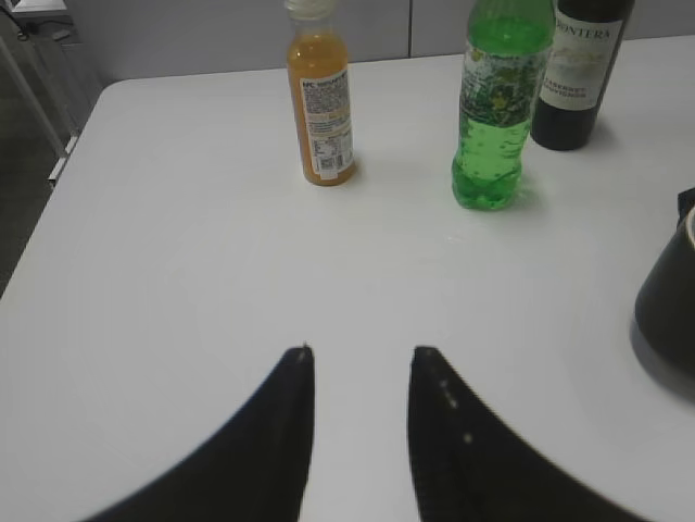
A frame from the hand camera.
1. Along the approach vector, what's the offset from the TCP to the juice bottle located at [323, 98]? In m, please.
Roughly 0.360 metres ahead of the tips.
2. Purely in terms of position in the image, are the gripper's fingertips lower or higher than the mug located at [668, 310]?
The gripper's fingertips are lower in the image.
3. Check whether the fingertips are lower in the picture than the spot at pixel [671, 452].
No.
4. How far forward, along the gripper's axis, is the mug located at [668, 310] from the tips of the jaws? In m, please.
0.197 metres or so.
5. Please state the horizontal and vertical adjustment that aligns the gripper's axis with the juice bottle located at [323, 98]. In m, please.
0.027 metres left and 0.032 metres up in the gripper frame.
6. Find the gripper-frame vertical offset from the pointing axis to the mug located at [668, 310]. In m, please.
The TCP, moving up or down in the gripper frame to center on the mug located at [668, 310], needs to go 0.081 metres down.
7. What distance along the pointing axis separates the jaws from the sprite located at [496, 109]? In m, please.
0.319 metres along the approach axis.
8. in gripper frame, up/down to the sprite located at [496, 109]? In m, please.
0.027 metres up in the tool frame.
